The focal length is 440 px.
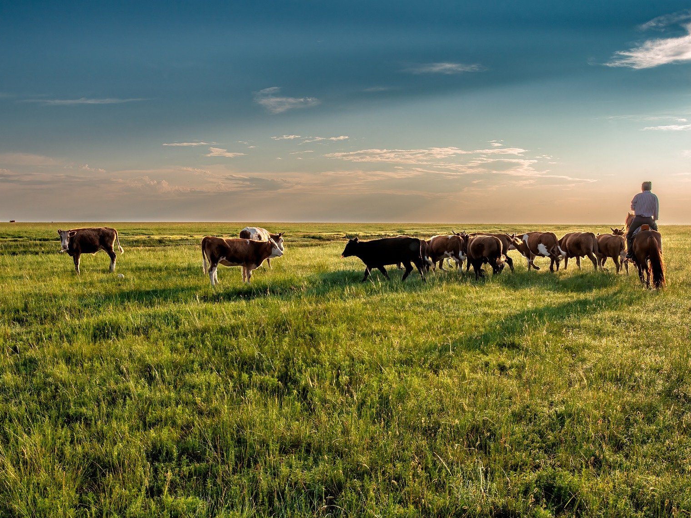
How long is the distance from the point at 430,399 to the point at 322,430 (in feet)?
4.97

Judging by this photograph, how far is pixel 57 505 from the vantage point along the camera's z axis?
363 centimetres

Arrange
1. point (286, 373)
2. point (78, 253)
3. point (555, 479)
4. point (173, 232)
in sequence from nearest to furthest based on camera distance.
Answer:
point (555, 479) < point (286, 373) < point (78, 253) < point (173, 232)

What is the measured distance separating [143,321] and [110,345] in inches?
60.1

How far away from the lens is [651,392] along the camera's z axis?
20.1ft

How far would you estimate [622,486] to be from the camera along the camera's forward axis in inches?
160

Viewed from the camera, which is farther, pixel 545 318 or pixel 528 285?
pixel 528 285

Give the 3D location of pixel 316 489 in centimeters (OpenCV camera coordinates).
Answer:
(-28, 211, 398)

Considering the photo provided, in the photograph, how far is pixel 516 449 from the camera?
474 centimetres

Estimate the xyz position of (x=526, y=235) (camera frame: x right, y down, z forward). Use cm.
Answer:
(807, -106, 2029)

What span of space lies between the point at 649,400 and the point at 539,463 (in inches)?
88.8

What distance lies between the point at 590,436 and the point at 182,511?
4.26m

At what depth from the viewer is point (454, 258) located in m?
18.1

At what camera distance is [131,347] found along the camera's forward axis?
778 cm

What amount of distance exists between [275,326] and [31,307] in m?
7.57

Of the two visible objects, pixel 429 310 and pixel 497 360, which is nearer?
pixel 497 360

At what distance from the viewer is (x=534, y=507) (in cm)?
379

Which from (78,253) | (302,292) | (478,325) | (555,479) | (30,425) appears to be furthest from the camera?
(78,253)

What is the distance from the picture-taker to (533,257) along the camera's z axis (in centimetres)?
2029

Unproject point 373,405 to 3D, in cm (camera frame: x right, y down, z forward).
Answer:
(35, 188, 562)

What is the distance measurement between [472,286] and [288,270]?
7506 millimetres

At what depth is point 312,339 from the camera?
26.7ft

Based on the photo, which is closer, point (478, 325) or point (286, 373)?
point (286, 373)
